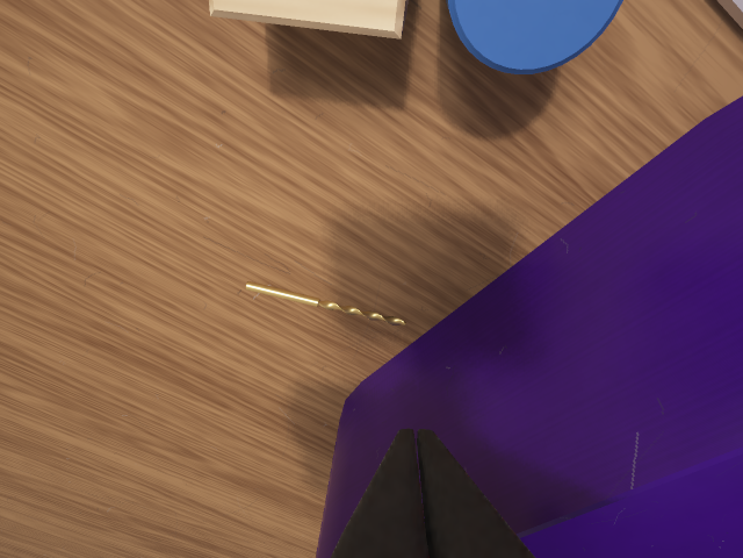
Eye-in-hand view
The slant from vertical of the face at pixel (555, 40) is 90 deg.
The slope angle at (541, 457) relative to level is 90 deg.
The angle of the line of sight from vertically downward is 37 deg.
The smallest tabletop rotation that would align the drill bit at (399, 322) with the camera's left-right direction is 13 deg.
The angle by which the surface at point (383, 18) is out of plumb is 90 deg.
